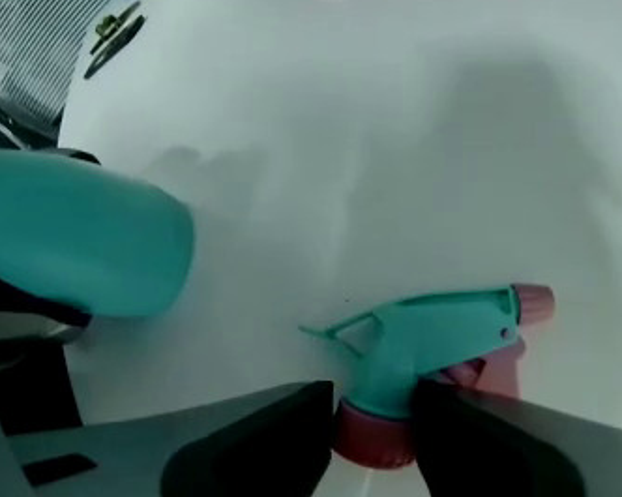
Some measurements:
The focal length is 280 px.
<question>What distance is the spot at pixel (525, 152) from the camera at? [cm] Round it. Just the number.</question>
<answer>10</answer>
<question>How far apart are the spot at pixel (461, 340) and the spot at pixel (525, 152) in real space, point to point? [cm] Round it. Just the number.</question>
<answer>9</answer>
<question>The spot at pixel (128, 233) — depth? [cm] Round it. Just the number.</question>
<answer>15</answer>
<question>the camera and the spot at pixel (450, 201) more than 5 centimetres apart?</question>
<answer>Yes</answer>
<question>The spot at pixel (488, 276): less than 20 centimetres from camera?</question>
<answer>Yes</answer>
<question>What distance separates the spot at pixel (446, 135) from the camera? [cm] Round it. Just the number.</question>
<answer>12</answer>
